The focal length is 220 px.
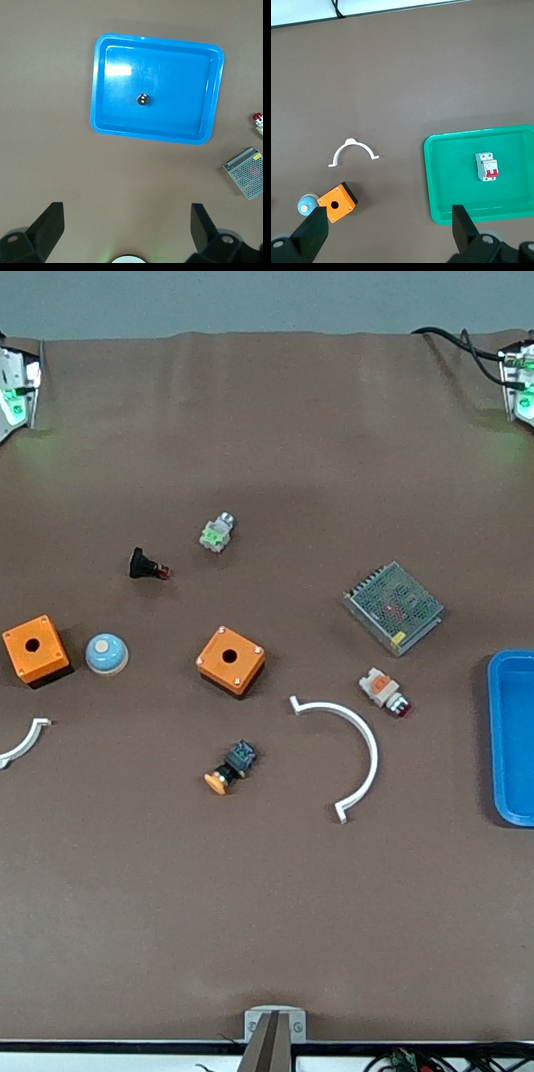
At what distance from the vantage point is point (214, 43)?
563 mm

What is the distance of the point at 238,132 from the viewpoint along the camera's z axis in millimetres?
601

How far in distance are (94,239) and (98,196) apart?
6.06 inches

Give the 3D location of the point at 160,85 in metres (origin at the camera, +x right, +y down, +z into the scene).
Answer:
(0.080, -0.127, 0.593)

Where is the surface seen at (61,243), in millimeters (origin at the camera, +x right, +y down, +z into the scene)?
(-229, 370, 714)

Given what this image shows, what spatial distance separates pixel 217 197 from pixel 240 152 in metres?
0.154

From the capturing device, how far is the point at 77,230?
0.700 m

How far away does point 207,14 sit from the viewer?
21.73 inches

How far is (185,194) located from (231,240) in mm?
576

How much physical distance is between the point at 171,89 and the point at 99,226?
48.1 cm

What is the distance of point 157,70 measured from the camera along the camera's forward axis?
586 millimetres

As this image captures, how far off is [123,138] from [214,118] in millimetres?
263

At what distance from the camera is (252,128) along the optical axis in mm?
595

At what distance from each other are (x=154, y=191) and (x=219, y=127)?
27.0cm

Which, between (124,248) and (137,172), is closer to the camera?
(137,172)

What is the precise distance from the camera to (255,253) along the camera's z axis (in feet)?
0.323

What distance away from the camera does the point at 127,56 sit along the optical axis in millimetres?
586

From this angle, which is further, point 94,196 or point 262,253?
point 94,196

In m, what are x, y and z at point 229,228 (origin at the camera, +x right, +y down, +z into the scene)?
(0.308, 0.305, 0.658)

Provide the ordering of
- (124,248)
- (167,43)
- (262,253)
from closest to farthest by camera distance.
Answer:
(262,253), (167,43), (124,248)

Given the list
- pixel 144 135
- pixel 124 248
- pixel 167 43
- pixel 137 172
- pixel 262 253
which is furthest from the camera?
pixel 124 248

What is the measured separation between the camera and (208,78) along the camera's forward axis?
57.9 centimetres

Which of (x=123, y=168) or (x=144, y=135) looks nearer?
(x=144, y=135)
